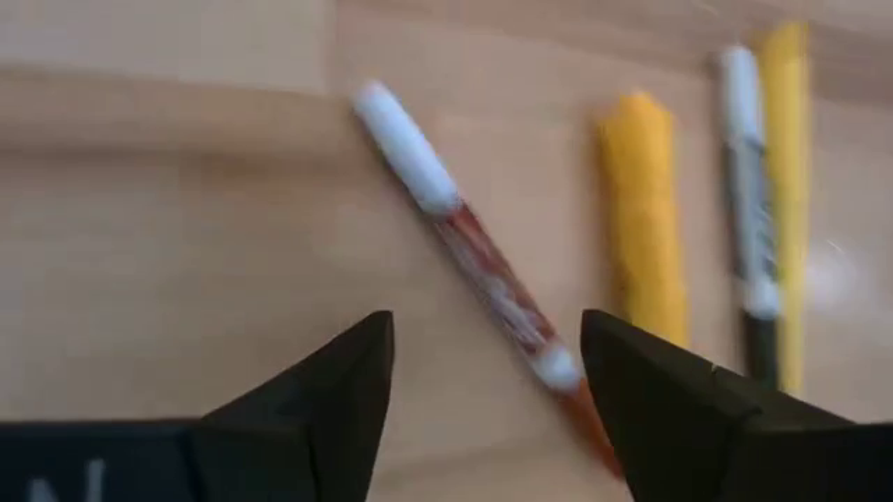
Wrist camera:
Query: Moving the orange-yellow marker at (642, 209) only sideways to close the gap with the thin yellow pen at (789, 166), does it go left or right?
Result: right
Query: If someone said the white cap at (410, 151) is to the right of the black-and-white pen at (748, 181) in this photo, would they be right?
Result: no
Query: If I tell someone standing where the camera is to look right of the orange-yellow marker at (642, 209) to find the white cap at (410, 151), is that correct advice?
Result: no
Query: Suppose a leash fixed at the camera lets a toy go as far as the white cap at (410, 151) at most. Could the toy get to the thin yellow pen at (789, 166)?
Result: no
